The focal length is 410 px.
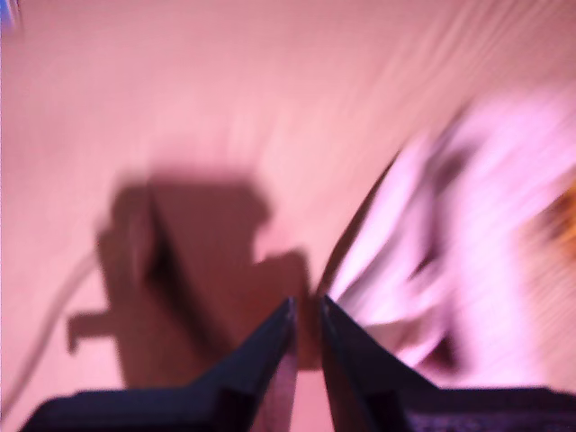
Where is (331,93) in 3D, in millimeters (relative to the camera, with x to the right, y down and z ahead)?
(26, -89, 283)

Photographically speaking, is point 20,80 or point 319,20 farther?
point 319,20

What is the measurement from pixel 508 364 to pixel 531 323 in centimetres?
3.1

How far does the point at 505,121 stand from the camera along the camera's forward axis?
0.27 m

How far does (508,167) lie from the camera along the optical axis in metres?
0.27

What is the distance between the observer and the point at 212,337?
23.6 cm

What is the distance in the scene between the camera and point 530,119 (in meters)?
0.28

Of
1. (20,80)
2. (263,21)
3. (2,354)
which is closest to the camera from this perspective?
(2,354)

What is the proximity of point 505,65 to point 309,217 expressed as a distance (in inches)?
7.59

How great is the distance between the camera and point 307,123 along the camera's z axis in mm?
275

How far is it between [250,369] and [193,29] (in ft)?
0.85

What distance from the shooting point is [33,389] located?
0.22 meters

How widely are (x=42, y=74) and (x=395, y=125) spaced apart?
232mm

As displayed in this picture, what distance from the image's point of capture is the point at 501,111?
27.6 cm

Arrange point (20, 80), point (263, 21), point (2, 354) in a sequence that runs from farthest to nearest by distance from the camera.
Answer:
point (263, 21), point (20, 80), point (2, 354)

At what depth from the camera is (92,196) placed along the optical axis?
9.66 inches

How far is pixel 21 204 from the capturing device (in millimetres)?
239

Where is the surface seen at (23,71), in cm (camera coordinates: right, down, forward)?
(-17.0, -9.4, 25.7)

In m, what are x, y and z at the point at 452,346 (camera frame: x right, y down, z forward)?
(0.098, 0.077, 0.253)

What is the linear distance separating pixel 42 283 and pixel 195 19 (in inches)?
7.68

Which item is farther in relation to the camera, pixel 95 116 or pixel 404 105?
pixel 404 105

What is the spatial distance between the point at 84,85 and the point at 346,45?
0.18 m

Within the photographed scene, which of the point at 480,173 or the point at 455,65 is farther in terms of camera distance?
the point at 455,65
